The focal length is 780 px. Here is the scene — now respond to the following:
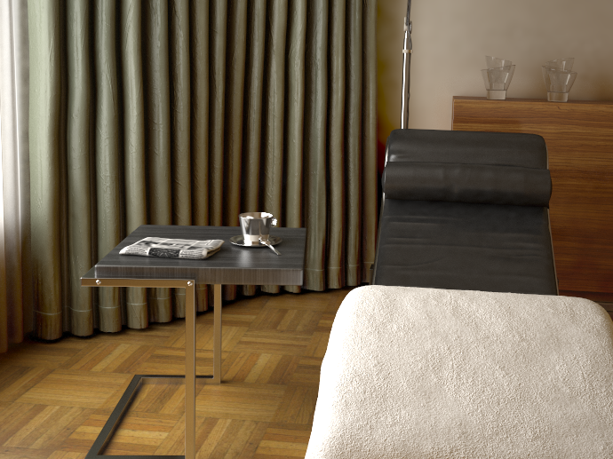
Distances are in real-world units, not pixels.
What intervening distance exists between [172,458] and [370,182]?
6.02 ft

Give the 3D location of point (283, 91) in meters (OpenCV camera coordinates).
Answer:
(-0.10, -0.59, 3.33)

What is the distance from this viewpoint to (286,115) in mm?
3404

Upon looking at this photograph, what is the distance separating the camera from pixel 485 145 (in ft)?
9.04

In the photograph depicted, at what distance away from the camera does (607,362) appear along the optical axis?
156 centimetres

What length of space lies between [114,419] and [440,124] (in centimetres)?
214

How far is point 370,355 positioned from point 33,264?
1.71 meters

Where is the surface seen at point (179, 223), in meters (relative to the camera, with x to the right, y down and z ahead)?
(-0.49, -0.03, 3.11)

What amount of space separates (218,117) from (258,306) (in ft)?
2.70

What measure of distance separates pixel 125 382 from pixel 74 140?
87 cm

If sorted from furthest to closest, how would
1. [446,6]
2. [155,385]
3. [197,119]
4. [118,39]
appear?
[446,6]
[197,119]
[118,39]
[155,385]

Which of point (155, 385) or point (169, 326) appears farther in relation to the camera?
point (169, 326)

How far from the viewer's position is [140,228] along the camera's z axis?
2.43 meters

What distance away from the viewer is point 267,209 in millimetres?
3444

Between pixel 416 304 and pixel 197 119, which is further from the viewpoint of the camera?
pixel 197 119

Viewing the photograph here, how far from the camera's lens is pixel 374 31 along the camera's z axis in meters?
3.49

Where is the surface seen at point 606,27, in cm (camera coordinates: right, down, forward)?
(140, -94, 353)

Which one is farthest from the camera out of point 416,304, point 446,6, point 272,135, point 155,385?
point 446,6

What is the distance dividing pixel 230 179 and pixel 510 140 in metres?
1.18

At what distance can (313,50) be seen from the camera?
3370 mm

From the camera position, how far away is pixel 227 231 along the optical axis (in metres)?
2.41

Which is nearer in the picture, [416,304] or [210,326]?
[416,304]

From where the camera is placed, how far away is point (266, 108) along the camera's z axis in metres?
3.35
